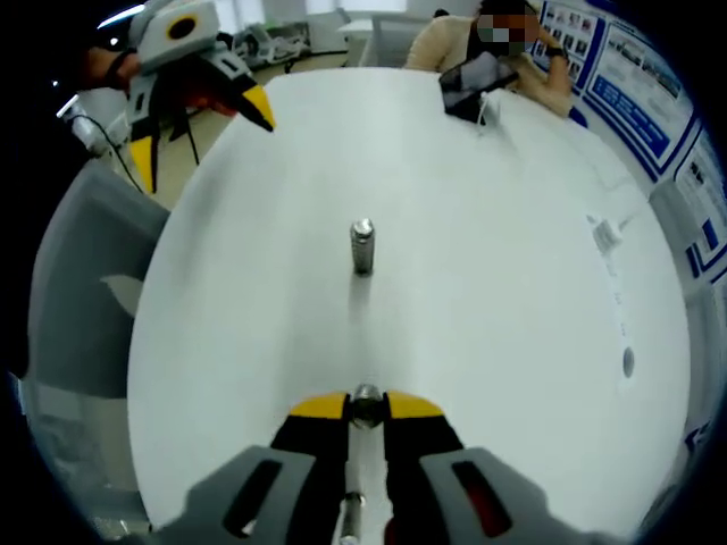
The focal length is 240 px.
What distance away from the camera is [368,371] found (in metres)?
0.160

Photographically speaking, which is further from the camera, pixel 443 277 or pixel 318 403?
pixel 443 277

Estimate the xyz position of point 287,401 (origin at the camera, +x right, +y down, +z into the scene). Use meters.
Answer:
(-0.057, 0.086, 0.150)

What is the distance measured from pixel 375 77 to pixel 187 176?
6.080 ft

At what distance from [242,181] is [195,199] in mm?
69

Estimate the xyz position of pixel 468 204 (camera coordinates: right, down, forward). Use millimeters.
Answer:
(105, -79, 222)

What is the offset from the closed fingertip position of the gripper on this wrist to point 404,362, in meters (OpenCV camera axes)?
(0.023, -0.004, 0.037)

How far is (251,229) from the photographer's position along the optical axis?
0.680 feet

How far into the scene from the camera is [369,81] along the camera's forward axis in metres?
0.363

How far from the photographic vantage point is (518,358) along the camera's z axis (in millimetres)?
161

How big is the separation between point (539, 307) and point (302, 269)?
21.4cm

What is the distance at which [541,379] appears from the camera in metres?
0.152

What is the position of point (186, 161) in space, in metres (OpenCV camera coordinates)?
(-1.626, -1.085, 1.492)

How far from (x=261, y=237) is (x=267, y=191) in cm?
6.2

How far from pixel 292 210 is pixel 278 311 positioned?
100mm

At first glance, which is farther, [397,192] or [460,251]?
[397,192]

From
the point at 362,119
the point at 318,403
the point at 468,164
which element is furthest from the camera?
the point at 362,119

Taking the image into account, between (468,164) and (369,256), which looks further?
(468,164)

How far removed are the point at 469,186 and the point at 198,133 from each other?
2.777 metres

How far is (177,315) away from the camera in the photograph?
0.564 feet

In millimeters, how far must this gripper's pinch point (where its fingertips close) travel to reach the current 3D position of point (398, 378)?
37

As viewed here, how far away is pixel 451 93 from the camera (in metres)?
0.310

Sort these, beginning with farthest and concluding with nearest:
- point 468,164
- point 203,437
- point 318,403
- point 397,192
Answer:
point 468,164 > point 397,192 > point 203,437 > point 318,403

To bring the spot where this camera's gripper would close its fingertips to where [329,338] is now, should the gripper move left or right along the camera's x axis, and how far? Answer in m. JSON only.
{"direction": "left", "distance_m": 0.031}

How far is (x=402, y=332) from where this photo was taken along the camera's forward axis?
17.1 centimetres

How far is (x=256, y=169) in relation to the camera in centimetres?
24.4

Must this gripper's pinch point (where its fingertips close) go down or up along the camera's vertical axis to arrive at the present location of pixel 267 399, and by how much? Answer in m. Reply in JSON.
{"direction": "down", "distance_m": 0.024}
